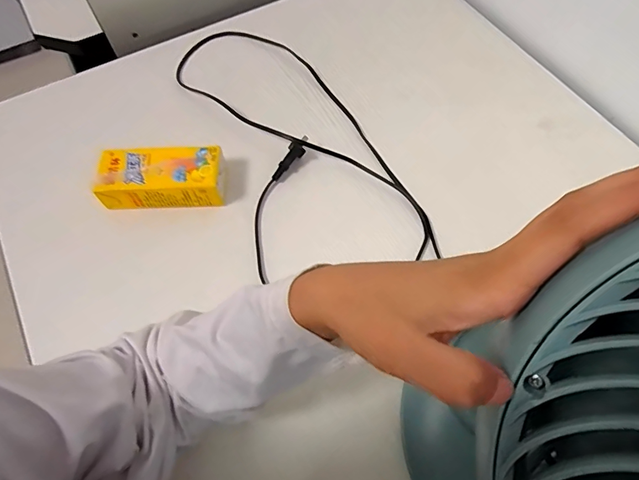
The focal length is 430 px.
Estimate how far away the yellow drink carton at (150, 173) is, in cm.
48.0
